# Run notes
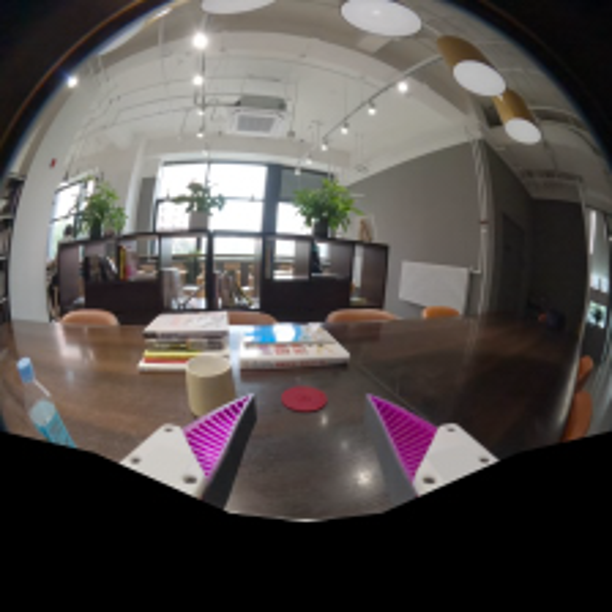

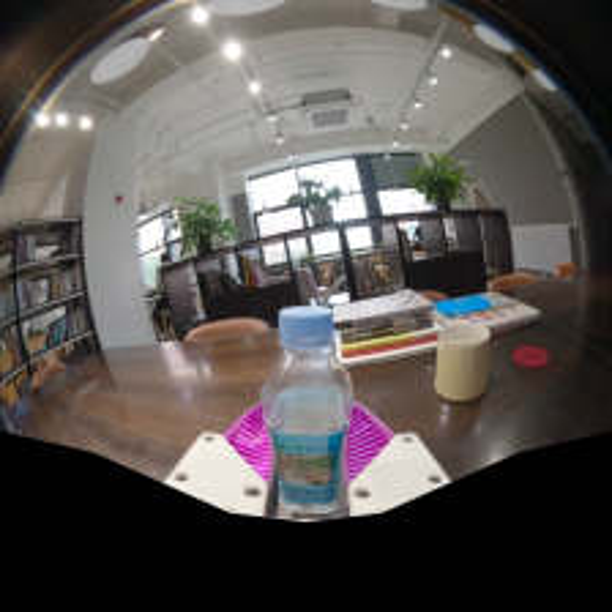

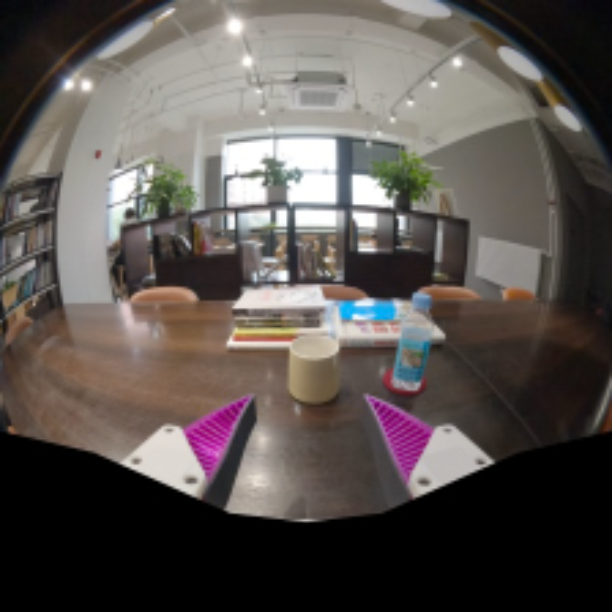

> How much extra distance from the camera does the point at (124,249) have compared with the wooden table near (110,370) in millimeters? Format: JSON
{"estimate_mm": 1185}
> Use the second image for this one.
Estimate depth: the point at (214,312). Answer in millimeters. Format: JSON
{"estimate_mm": 1730}
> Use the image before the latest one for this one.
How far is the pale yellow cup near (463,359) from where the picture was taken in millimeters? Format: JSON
{"estimate_mm": 252}
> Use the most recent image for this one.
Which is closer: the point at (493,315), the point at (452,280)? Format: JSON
{"estimate": "point at (493,315)"}
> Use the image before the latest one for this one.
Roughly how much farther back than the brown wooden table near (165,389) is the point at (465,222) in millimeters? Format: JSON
{"estimate_mm": 1105}
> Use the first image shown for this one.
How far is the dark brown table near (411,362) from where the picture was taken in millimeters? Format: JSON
{"estimate_mm": 636}
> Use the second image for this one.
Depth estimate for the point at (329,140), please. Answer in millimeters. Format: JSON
{"estimate_mm": 4826}
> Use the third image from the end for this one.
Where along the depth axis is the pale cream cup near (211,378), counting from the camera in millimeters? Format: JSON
{"estimate_mm": 340}
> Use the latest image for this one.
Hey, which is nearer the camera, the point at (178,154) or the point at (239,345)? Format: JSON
{"estimate": "point at (239,345)"}
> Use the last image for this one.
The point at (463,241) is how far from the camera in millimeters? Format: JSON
{"estimate_mm": 1660}
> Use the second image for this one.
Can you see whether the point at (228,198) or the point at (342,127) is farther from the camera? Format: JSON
{"estimate": "point at (228,198)"}
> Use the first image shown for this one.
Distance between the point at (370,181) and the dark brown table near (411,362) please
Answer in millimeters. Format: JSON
{"estimate_mm": 5474}
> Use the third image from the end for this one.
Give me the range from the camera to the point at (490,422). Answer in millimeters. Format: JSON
{"estimate_mm": 316}
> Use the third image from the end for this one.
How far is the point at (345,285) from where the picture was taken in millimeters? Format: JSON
{"estimate_mm": 1925}
